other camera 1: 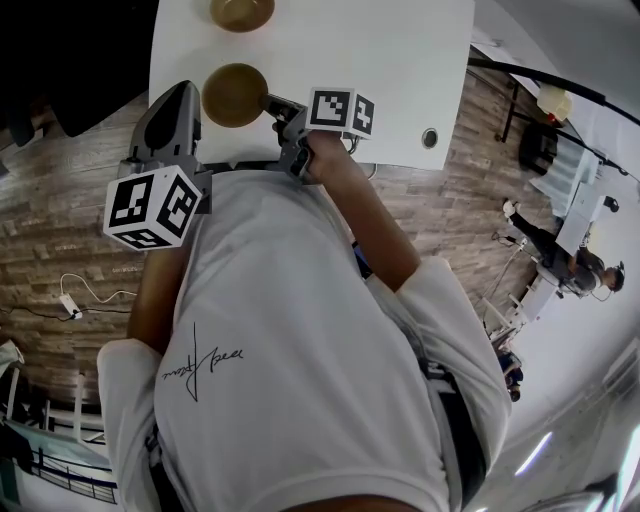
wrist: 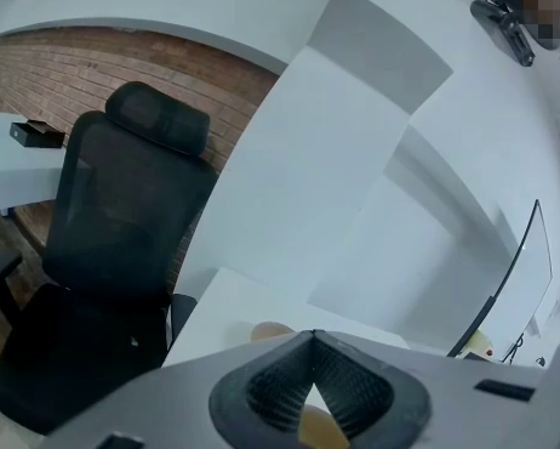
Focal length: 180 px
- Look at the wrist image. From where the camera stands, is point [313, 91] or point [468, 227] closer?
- Point [313, 91].
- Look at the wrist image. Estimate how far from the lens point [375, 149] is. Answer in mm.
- ~495 mm.
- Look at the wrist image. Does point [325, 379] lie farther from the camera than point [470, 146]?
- No.
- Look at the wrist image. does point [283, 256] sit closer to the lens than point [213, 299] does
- No.
